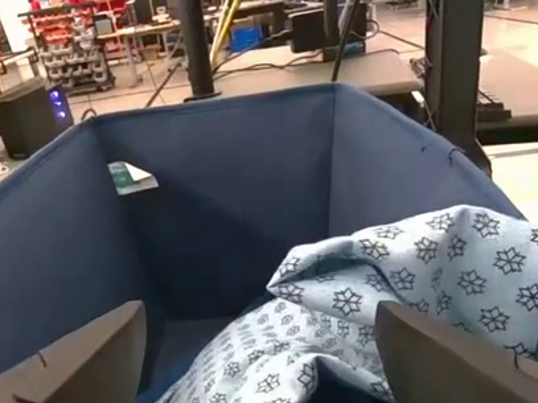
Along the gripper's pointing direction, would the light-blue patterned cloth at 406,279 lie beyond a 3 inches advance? no
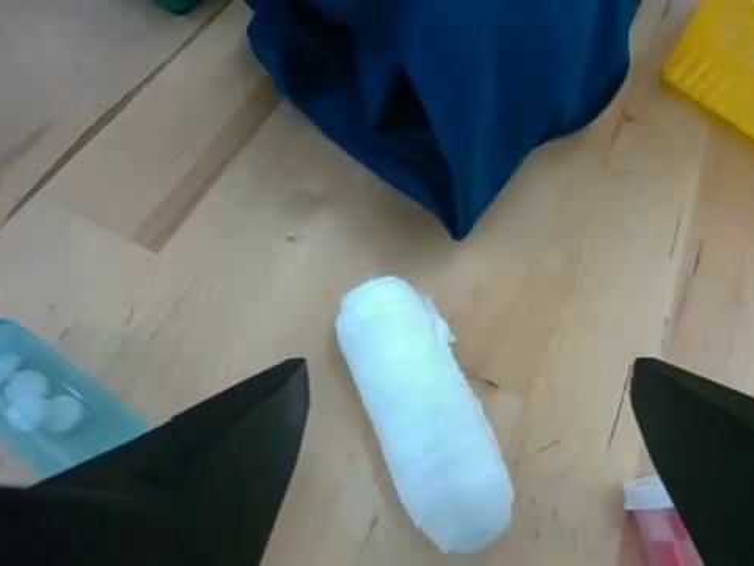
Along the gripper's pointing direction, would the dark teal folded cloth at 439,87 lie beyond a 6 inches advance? no
